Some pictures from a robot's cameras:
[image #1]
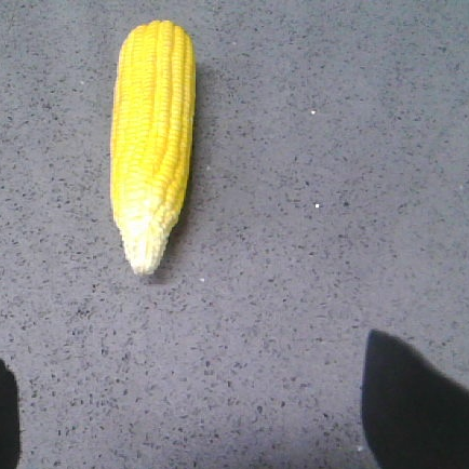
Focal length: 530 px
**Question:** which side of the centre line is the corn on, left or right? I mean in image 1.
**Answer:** left

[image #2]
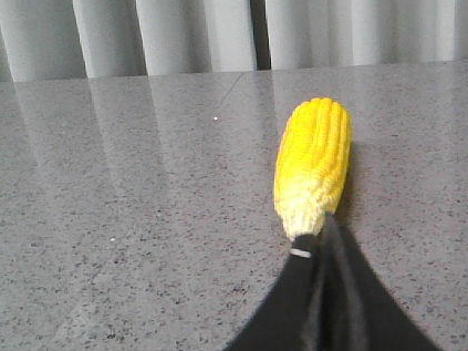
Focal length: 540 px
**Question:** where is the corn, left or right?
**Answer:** right

